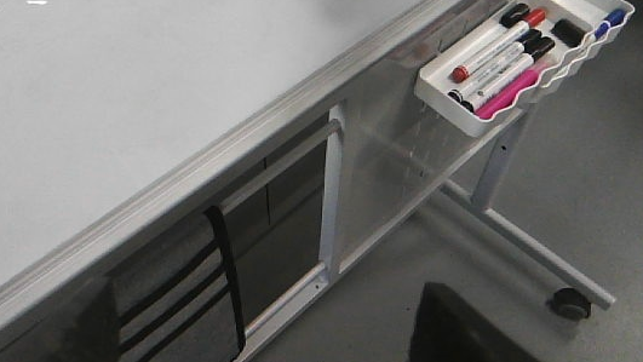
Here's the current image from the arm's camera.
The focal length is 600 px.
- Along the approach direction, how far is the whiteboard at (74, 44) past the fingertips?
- 208 millimetres
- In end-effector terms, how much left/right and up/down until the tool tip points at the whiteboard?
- left: 95 millimetres; up: 17 millimetres
